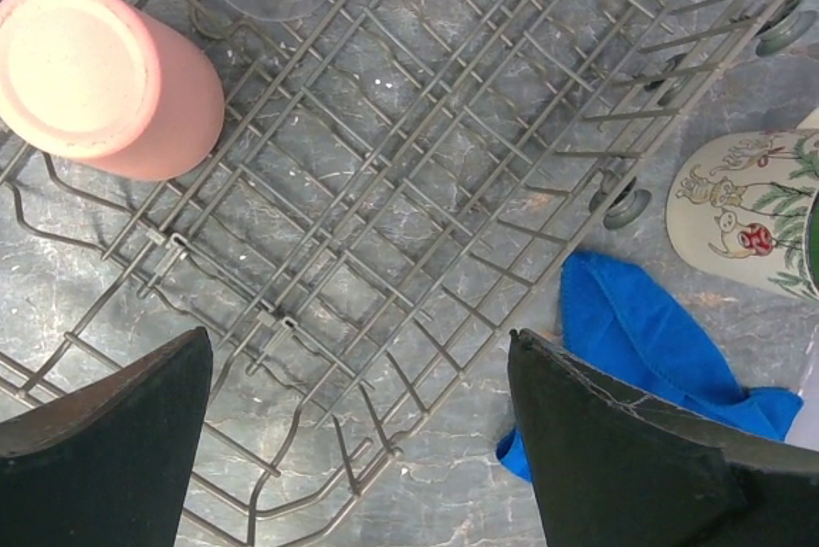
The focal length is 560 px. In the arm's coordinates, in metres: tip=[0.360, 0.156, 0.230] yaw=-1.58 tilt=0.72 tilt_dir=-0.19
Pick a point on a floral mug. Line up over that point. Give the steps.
Floral mug: at (741, 202)
Going straight down, the gripper lands at: (306, 250)
Offset right in the picture ≈ 0.258 m
Offset up in the picture ≈ 0.033 m
Picture right, in the arm's axes = (cos(yaw), sin(yaw)) = (cos(-1.58), sin(-1.58)) = (-0.009, -1.000)
Picture up, in the arm's axes = (-sin(yaw), cos(yaw)) = (1.000, -0.009)
Move = offset right × picture right + offset up × picture up = 0.258 × (-0.009, -1.000) + 0.033 × (1.000, -0.009) = (0.031, -0.258) m
New position = tip + move = (0.360, 0.156) + (0.031, -0.258) = (0.391, -0.102) m
Length of the move = √(0.031² + (-0.258)²) = 0.260 m
Lined up before the move (within 0.02 m)? 0.260 ≥ 0.02, so no
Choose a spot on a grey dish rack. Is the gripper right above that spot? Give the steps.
Grey dish rack: at (426, 135)
Going straight down, the gripper lands at: (306, 250)
Offset right in the picture ≈ 0.076 m
Offset up in the picture ≈ 0.074 m
Picture right, in the arm's axes = (cos(yaw), sin(yaw)) = (cos(-1.58), sin(-1.58)) = (-0.009, -1.000)
Picture up, in the arm's axes = (-sin(yaw), cos(yaw)) = (1.000, -0.009)
Move = offset right × picture right + offset up × picture up = 0.076 × (-0.009, -1.000) + 0.074 × (1.000, -0.009) = (0.073, -0.077) m
New position = tip + move = (0.360, 0.156) + (0.073, -0.077) = (0.433, 0.079) m
Length of the move = √(0.073² + (-0.077)²) = 0.106 m
Lined up (within 0.02 m)? 0.106 ≥ 0.02, so no
